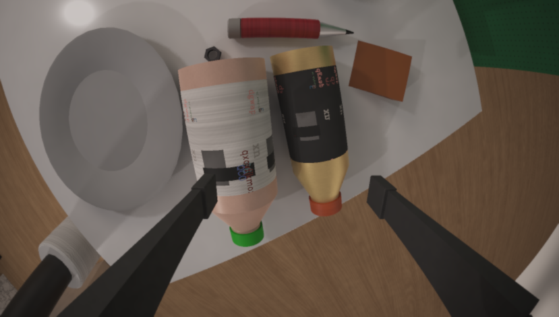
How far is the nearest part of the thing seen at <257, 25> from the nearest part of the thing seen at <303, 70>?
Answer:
0.4 inches
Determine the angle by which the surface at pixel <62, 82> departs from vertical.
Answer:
70 degrees
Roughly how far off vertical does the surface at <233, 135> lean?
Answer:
80 degrees
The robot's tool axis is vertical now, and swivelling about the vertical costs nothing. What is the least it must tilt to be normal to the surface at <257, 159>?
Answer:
35 degrees
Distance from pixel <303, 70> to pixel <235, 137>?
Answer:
2.5 inches
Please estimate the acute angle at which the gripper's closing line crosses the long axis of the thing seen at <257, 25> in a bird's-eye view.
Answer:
2 degrees
